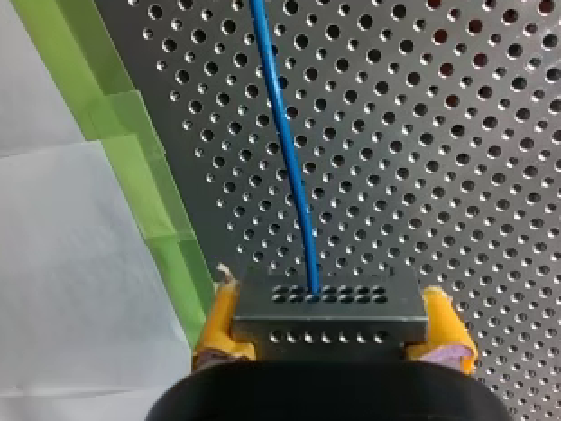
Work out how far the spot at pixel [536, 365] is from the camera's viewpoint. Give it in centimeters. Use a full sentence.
Looking through the camera, the spot at pixel [536, 365] is about 42.6 centimeters away.
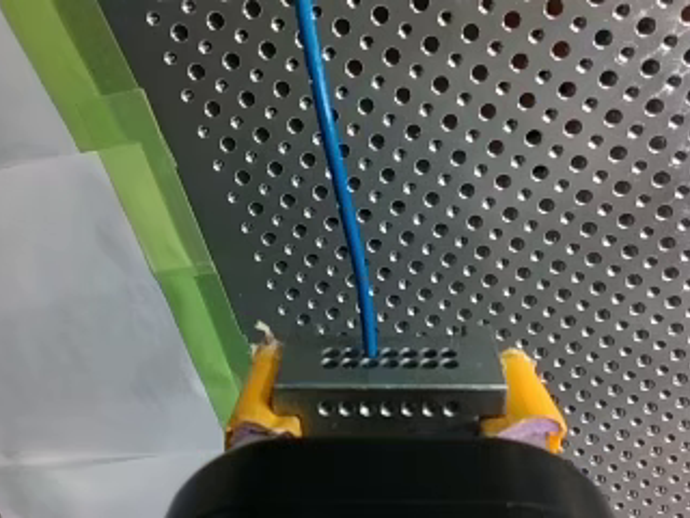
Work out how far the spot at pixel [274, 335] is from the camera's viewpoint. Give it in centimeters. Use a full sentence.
Looking through the camera, the spot at pixel [274, 335] is about 42.6 centimeters away.
